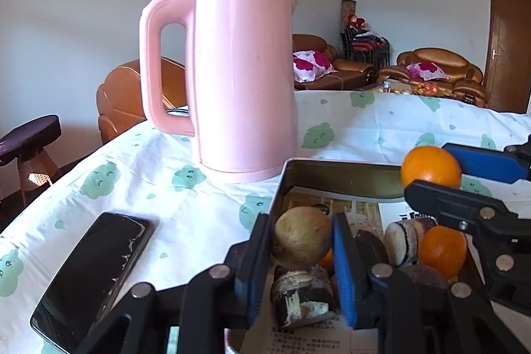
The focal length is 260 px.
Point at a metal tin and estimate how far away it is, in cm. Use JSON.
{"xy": [330, 172], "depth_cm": 26.4}
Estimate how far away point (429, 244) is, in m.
0.156
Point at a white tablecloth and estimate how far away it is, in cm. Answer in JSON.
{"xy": [179, 204], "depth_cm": 25.5}
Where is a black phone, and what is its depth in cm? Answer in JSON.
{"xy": [93, 273], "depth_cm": 15.0}
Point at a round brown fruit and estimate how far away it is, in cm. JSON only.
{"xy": [302, 237], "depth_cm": 10.0}
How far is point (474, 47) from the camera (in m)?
3.228
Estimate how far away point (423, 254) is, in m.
0.155
